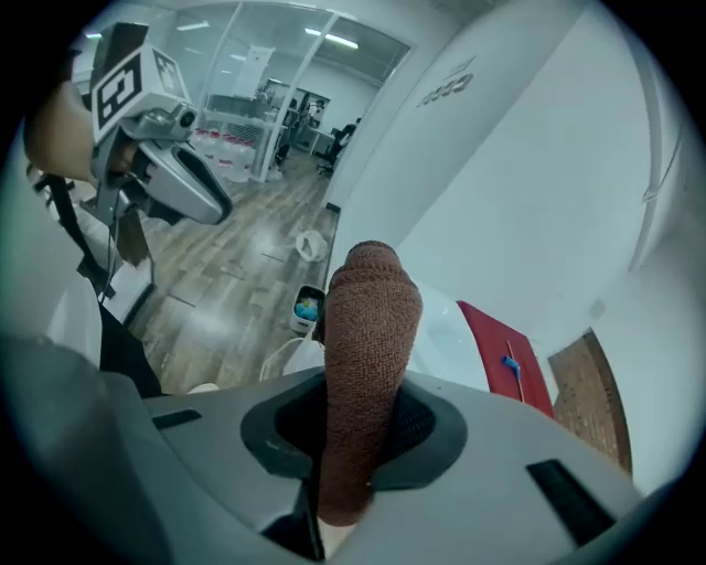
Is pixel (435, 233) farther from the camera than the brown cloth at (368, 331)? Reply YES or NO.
YES.
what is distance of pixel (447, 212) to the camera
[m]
About 0.367 metres.
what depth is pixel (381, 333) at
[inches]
About 2.8 inches.
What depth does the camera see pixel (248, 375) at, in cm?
About 70.6 centimetres.
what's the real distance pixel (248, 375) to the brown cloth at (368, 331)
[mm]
About 958 millimetres.
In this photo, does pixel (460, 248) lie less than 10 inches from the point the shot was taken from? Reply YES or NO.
NO.
